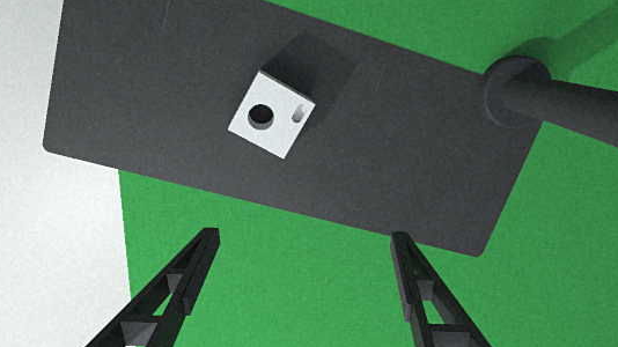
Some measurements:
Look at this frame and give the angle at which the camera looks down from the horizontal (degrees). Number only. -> 71
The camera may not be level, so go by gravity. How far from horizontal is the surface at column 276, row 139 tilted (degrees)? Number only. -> 0
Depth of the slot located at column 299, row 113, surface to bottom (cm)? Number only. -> 0.8
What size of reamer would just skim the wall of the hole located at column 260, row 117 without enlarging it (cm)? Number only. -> 3.0
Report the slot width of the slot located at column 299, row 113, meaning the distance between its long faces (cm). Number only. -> 1.2
